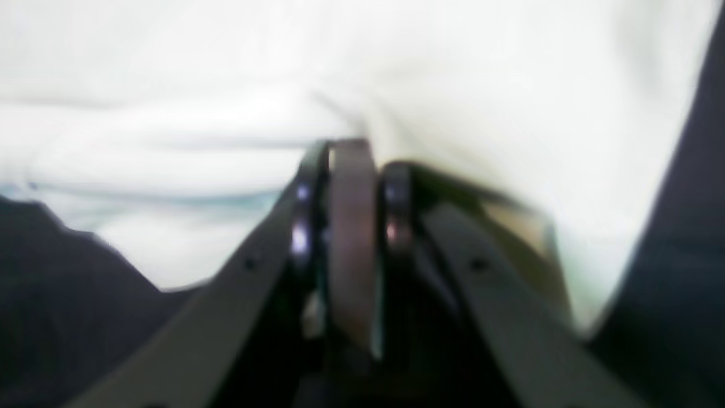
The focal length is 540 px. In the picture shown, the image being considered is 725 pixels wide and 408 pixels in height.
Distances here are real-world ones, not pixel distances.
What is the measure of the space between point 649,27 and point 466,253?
9.8cm

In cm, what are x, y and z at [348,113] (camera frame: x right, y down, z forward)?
(-0.5, -2.9, 17.3)

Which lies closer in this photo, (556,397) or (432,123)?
(556,397)

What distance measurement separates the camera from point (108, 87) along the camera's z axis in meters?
0.21

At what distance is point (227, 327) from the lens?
0.235ft

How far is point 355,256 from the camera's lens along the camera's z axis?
0.09m

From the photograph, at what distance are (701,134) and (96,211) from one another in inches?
8.36

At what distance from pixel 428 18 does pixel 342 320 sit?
106 millimetres

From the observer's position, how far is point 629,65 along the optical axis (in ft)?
0.48

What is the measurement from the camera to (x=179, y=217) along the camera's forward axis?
205 mm

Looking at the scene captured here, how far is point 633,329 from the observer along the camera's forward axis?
16.7cm

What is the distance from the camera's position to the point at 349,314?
0.09 metres

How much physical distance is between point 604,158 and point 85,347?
249 mm

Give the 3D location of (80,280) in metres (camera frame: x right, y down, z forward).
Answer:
(-0.134, 0.037, 0.257)

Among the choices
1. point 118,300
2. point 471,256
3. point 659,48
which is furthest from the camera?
point 118,300

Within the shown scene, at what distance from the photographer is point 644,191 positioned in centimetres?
15.2

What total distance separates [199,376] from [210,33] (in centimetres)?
15.5

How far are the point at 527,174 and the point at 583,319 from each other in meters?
0.05

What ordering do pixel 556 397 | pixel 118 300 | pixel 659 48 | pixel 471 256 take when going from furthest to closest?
pixel 118 300, pixel 659 48, pixel 471 256, pixel 556 397

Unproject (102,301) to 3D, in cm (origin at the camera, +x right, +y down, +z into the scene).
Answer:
(-12.2, 4.6, 25.4)

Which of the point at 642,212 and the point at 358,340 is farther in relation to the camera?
the point at 642,212

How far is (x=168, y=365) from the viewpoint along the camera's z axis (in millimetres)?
64

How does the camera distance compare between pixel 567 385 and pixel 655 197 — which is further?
pixel 655 197
